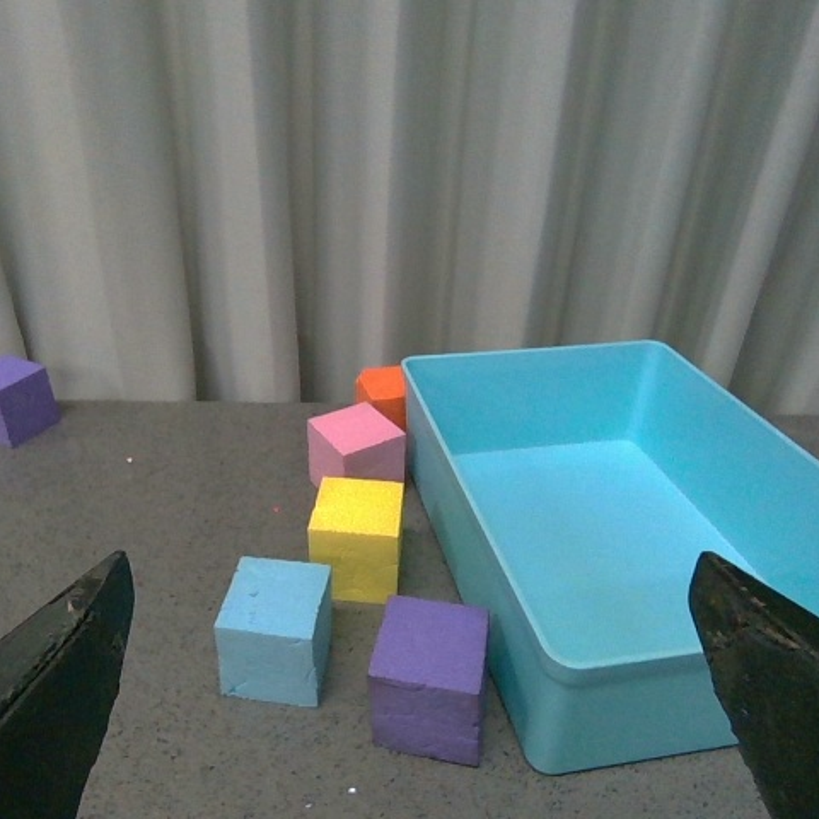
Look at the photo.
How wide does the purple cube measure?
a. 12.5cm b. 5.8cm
b
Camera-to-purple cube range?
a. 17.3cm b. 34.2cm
b
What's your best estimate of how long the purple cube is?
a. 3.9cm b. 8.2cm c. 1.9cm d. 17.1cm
b
